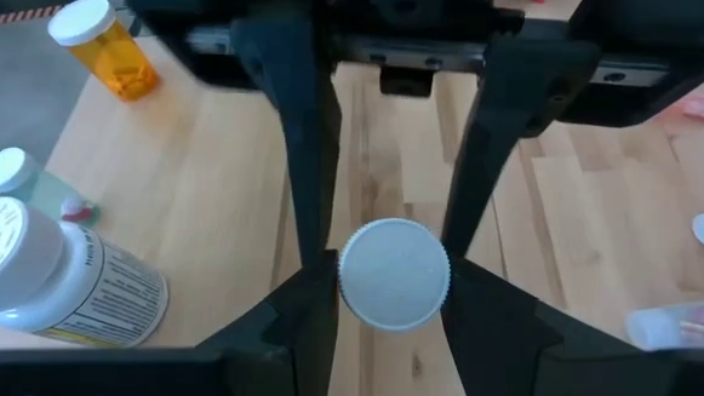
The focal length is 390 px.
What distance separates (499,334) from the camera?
0.226 feet

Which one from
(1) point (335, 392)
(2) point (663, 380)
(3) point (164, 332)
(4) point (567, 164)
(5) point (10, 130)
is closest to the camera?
(2) point (663, 380)

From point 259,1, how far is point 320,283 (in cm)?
9.7

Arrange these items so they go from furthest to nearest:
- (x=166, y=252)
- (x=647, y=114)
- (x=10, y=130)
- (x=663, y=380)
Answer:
(x=10, y=130) → (x=166, y=252) → (x=647, y=114) → (x=663, y=380)

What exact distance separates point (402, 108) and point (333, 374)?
296 mm

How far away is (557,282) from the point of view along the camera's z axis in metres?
0.335

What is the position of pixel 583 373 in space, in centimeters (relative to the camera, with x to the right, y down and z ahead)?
(2.9, 2.2, 4.8)

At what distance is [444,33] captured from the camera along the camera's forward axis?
130 millimetres

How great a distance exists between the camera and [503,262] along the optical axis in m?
0.352

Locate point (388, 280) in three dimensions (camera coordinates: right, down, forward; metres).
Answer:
(0.008, 0.019, 0.089)

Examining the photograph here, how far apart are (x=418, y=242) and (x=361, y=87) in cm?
42.4

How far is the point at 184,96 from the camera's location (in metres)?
0.312

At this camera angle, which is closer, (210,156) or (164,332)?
(164,332)

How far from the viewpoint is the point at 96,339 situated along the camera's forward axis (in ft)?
0.620

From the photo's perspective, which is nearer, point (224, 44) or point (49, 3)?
point (224, 44)

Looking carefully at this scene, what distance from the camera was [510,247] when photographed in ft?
1.174

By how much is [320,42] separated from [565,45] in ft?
0.236

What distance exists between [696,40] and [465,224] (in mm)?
78

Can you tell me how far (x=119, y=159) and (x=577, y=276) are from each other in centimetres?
38.1

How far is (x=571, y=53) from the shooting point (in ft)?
0.345

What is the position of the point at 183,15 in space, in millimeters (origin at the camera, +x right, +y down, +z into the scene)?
(-56, -61, 129)

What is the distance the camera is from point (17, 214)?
0.500 feet

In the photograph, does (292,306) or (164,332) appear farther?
(164,332)
